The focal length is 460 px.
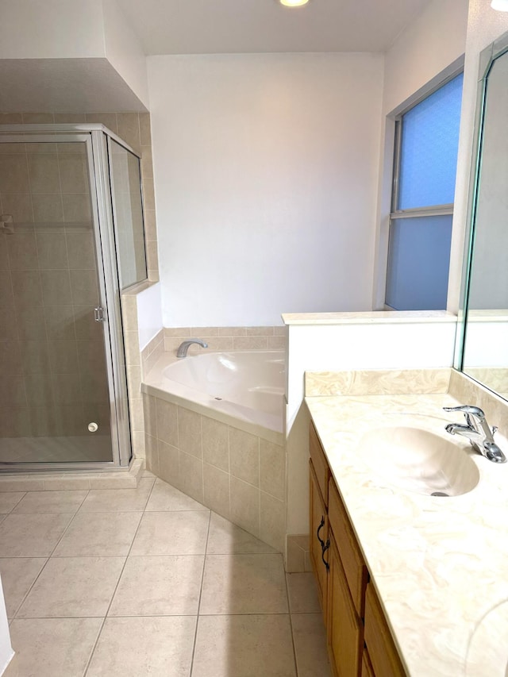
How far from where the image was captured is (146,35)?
8.82 ft

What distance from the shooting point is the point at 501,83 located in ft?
4.81

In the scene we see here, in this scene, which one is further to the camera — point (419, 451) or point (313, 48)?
point (313, 48)

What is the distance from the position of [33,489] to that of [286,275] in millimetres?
2122

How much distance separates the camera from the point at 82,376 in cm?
287

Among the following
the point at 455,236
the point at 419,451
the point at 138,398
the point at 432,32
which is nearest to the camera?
the point at 419,451

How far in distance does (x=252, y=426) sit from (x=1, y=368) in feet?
6.16

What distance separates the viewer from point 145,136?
3127 mm

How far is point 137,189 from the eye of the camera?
3111 millimetres

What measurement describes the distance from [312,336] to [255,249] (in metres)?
1.67

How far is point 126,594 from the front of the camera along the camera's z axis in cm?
189

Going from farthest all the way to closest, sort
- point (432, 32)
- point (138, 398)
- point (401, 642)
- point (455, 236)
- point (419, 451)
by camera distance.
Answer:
point (138, 398) → point (432, 32) → point (455, 236) → point (419, 451) → point (401, 642)

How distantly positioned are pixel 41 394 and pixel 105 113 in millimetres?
1893

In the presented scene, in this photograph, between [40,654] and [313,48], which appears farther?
[313,48]

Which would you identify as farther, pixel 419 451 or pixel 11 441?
pixel 11 441

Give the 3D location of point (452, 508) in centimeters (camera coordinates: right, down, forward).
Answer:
(45, 39, 105)

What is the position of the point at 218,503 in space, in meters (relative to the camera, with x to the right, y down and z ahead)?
(-0.18, 0.86, 2.41)

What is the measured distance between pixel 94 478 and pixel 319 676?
5.40 feet

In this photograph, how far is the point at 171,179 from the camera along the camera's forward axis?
321 cm

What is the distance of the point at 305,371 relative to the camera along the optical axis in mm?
1793

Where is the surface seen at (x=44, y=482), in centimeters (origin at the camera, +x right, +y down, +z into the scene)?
(-121, 83, 266)

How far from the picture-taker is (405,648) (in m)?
0.71

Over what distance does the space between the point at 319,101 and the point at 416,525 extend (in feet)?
9.51
